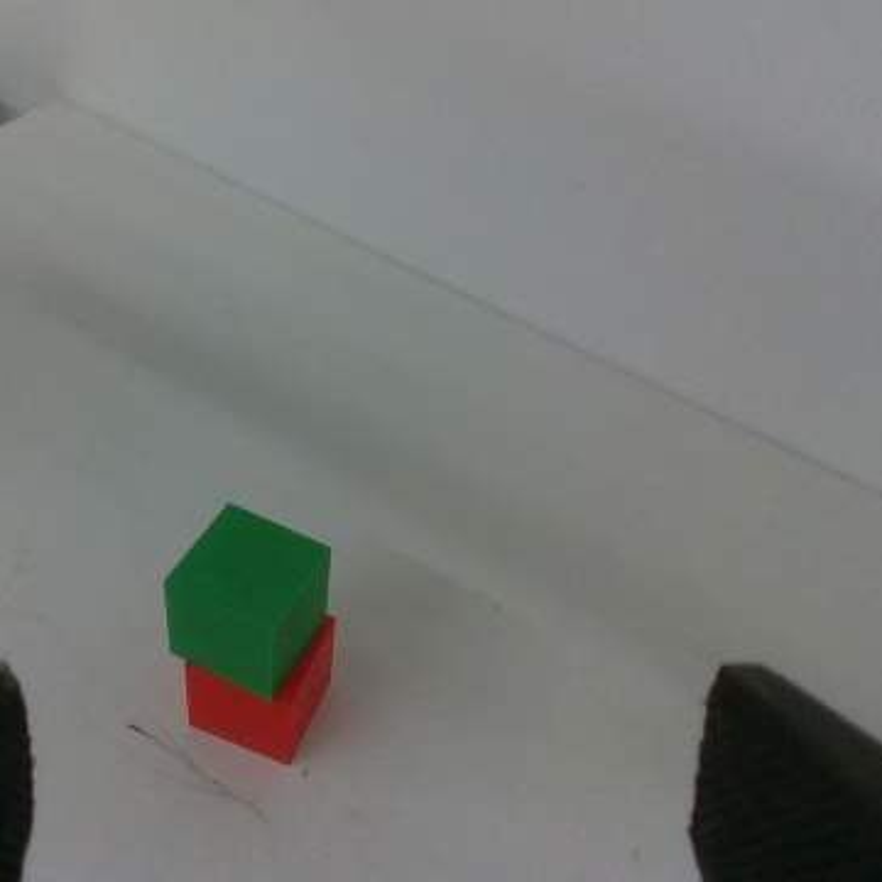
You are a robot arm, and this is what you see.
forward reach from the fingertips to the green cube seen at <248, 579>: 28.1 centimetres
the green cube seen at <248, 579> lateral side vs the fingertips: Left
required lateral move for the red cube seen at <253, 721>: Left
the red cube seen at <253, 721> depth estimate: 47.1 centimetres
